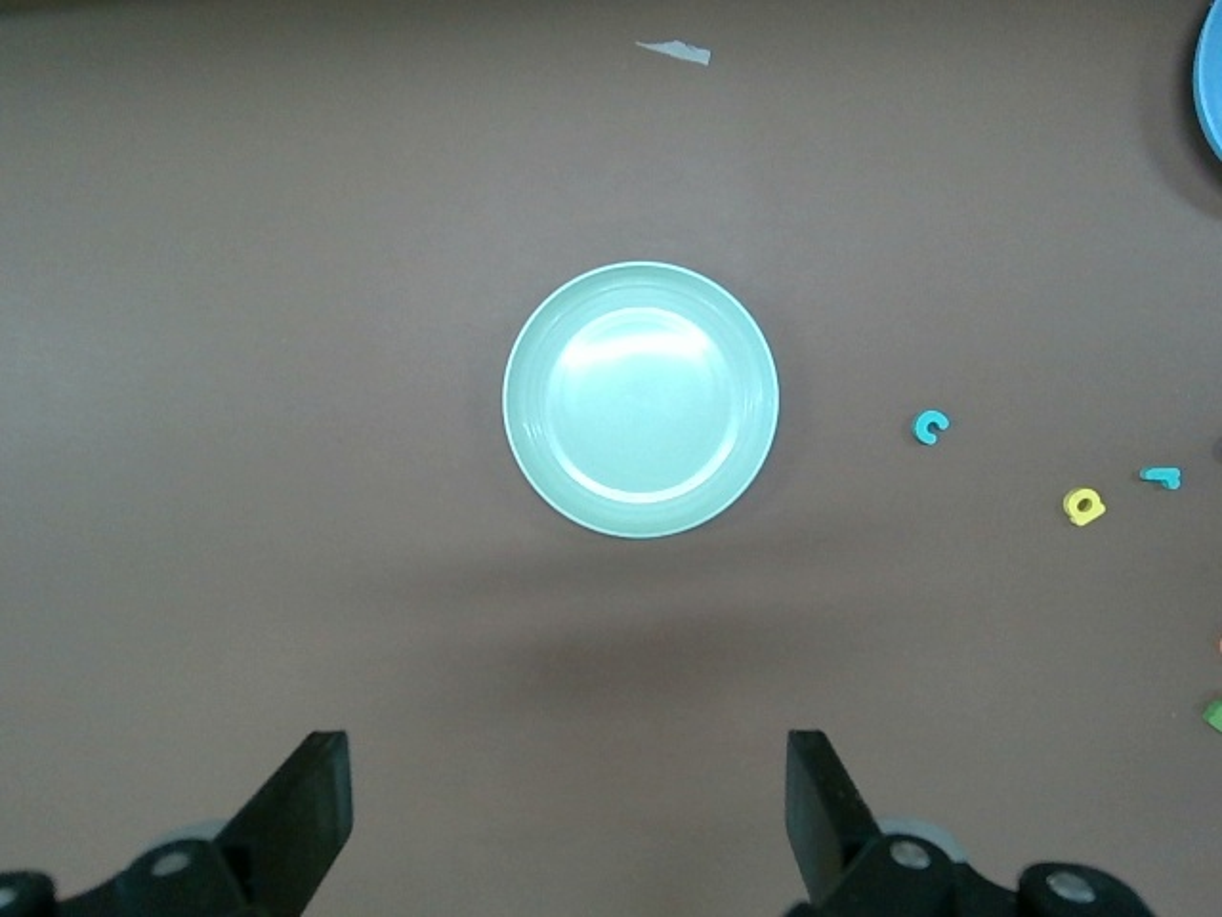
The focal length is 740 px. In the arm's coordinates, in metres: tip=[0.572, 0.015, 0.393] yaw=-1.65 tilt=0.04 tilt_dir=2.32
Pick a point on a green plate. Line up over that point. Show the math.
Green plate: at (640, 400)
Where the gripper would land: (618, 487)
Error right in the image ≈ 0.017 m
Error up in the image ≈ 0.065 m
Image right, in the arm's axes = (cos(yaw), sin(yaw)) = (cos(-1.65), sin(-1.65)) = (-0.079, -0.997)
Image up, in the arm's axes = (-sin(yaw), cos(yaw)) = (0.997, -0.079)
Move = error right × image right + error up × image up = 0.017 × (-0.079, -0.997) + 0.065 × (0.997, -0.079) = (0.063, -0.022) m
New position = tip + move = (0.572, 0.015) + (0.063, -0.022) = (0.635, -0.007) m
Length of the move = √(0.063² + (-0.022)²) = 0.067 m
Lined up before moving (within 0.02 m)? 0.067 ≥ 0.02, so no
